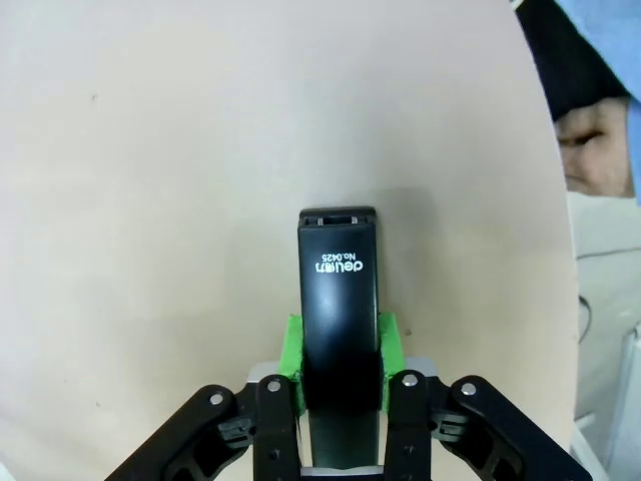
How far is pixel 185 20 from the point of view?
0.139 m

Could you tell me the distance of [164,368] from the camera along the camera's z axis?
7.29 inches

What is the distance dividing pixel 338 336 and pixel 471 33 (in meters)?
0.141

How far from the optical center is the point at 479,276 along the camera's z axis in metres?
0.161

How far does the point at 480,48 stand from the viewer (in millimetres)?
135

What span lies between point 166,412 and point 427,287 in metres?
0.169

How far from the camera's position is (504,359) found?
171 millimetres

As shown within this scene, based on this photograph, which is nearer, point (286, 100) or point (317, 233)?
point (317, 233)

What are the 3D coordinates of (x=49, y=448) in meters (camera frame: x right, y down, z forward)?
(-0.243, 0.180, 0.223)

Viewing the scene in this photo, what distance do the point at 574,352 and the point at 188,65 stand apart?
25.3 centimetres

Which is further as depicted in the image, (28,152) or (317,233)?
(28,152)

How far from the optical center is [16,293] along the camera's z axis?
0.601 feet

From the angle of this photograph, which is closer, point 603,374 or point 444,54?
point 444,54

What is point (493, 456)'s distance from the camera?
0.079m

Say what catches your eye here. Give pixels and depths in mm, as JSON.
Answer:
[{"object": "black plastic stapler", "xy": [340, 302], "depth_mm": 123}]

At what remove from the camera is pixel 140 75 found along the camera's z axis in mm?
146

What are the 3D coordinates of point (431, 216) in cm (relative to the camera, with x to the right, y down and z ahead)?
(4.9, -1.4, 15.6)

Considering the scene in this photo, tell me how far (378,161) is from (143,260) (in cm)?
12.3
